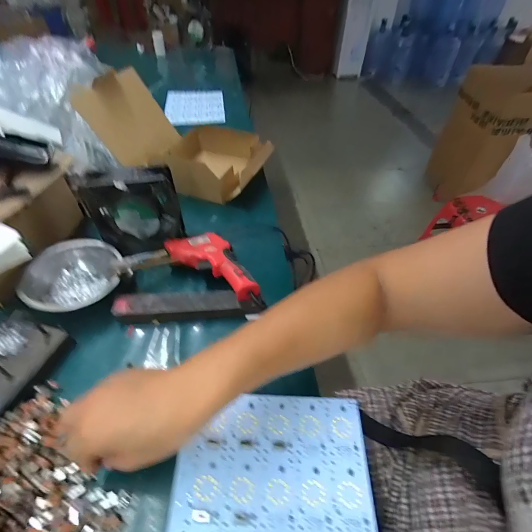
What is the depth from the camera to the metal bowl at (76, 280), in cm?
43.2
